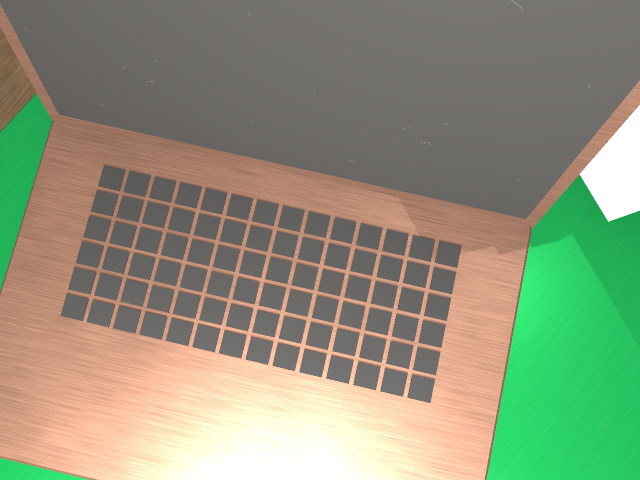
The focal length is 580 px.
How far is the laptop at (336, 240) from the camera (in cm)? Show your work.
True span ~ 36.5 cm
Edge pixels: (16, 240), (529, 240)
Span in the image = 529 - 16 = 513 px
Depth = focal length * true span / span in the image = 580 * 36.5 / 513 = 41.3 cm
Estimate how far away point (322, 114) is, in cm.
35.5
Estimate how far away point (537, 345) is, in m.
0.416
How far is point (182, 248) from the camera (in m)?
0.413
